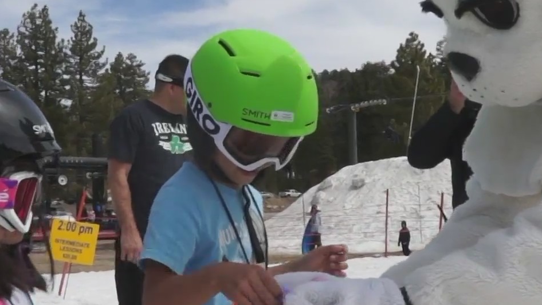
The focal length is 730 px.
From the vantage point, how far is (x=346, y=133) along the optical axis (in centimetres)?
5410

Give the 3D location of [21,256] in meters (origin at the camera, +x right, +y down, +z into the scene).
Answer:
(-0.76, 0.32, 2.19)

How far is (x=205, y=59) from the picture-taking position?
7.29ft

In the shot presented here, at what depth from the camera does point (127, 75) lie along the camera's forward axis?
54.4m

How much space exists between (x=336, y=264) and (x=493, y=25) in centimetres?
94

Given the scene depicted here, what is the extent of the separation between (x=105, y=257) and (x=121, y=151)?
47.8 feet

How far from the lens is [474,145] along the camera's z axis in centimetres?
178

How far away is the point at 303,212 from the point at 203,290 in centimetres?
2542

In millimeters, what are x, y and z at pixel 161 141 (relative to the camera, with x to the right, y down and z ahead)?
(-620, -60, 4082)

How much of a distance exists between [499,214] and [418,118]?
140 ft

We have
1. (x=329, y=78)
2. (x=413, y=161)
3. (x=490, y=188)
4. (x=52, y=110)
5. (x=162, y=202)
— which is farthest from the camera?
(x=329, y=78)

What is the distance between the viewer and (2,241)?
204cm

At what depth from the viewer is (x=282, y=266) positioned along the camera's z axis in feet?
8.04

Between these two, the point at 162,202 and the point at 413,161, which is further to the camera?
the point at 413,161

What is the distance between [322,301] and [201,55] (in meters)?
1.13

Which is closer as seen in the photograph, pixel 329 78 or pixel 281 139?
pixel 281 139

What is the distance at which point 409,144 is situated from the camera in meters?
3.52

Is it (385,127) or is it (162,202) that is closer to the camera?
(162,202)

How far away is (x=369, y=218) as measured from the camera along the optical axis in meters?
24.7

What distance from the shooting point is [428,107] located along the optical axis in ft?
139

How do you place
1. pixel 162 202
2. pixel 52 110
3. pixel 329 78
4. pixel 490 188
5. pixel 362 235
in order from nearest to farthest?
pixel 490 188, pixel 162 202, pixel 362 235, pixel 52 110, pixel 329 78

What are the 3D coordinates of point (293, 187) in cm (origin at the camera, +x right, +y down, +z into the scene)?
(178, 275, 5857)

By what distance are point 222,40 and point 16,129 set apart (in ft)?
2.25
